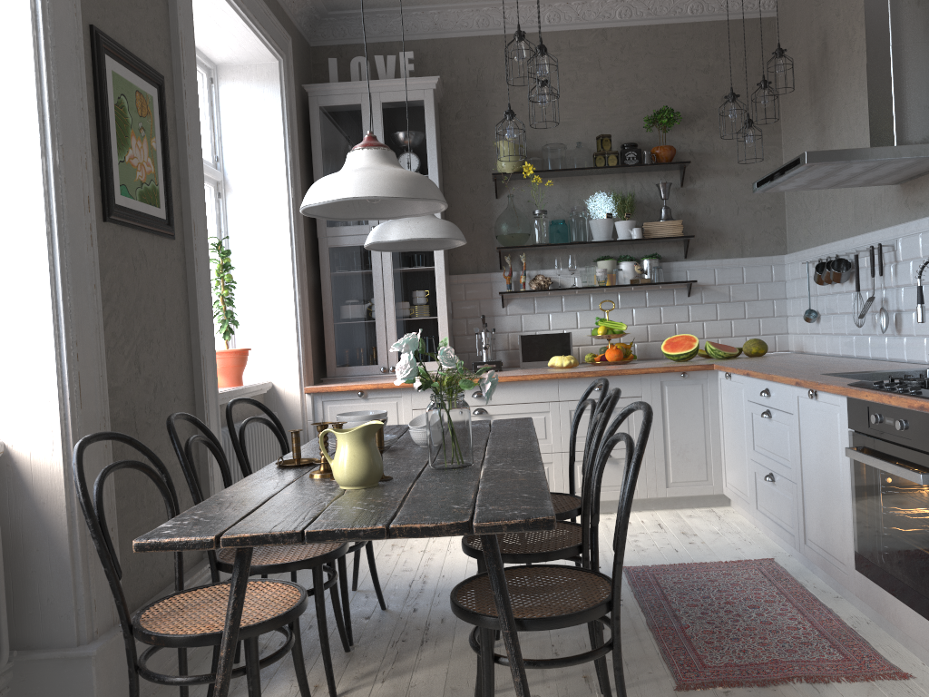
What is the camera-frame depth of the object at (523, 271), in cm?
544.0
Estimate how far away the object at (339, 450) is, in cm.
228.4
